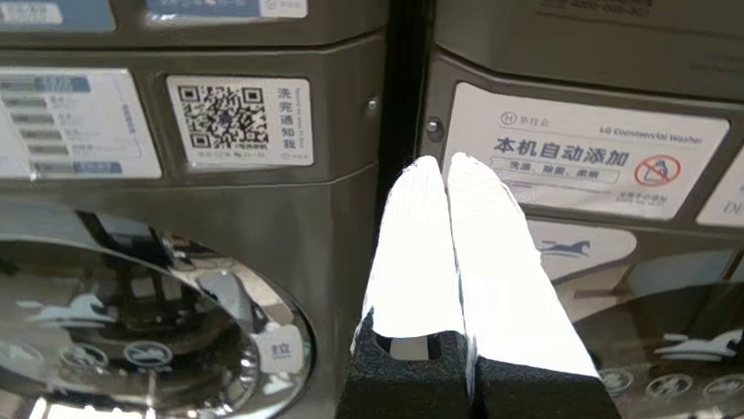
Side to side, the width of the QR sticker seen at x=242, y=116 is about 10 centimetres.
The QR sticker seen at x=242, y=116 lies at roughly 45 centimetres from the camera.
